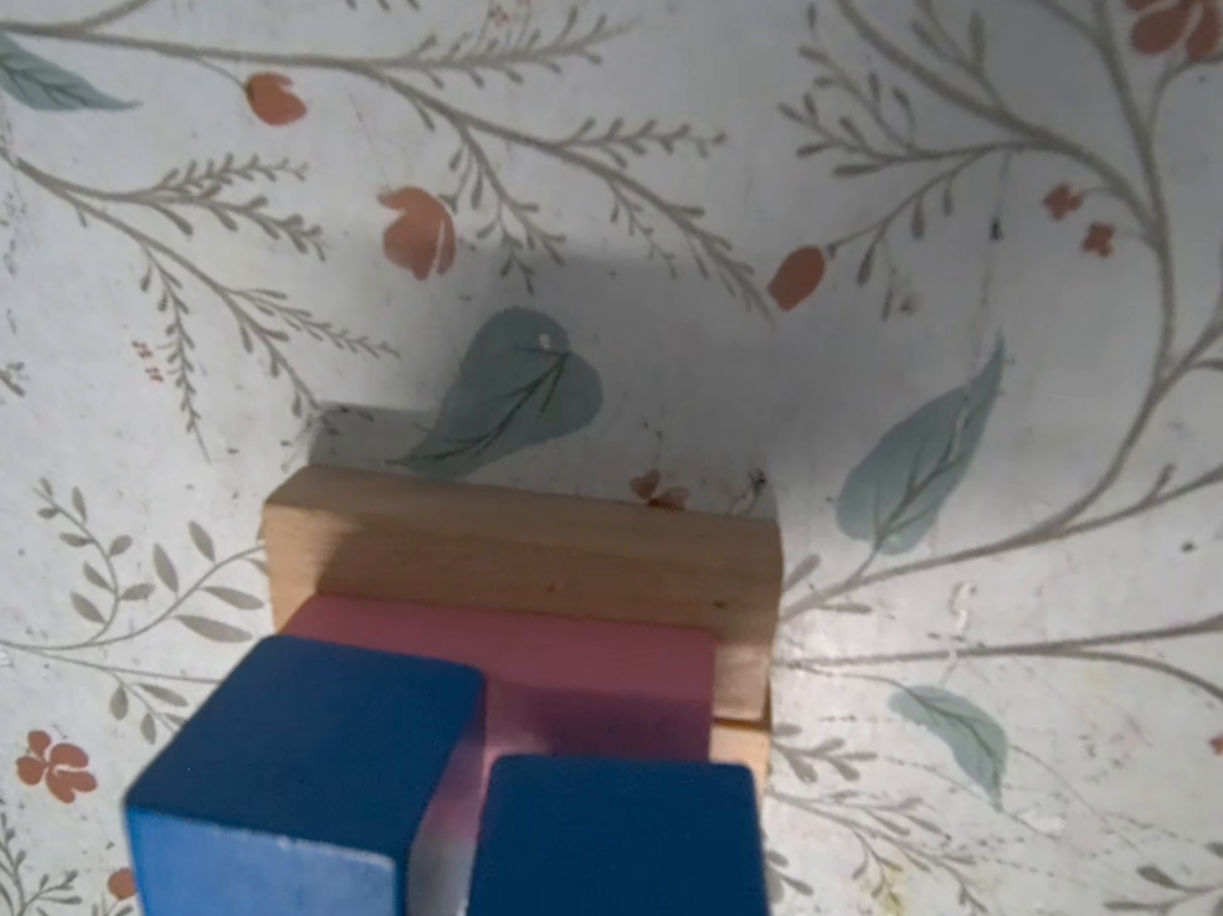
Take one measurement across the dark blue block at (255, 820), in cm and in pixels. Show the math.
Physical size: about 3.0 cm
Endpoints: (137, 779), (406, 872)
Size in pixels = sqrt((406 - 137)^2 + (872 - 779)^2) = 285 px
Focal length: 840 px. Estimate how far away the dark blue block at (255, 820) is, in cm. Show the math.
Depth = focal length * physical size / size in pixels = 840 * 3.0 / 285 = 8.8 cm
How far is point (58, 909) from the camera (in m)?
0.183
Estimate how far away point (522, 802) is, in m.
0.089
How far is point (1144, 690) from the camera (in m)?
0.129
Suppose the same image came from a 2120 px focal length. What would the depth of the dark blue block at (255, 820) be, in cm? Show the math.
Depth = focal length * physical size / size in pixels = 2120 * 3.0 / 285 = 22.3 cm
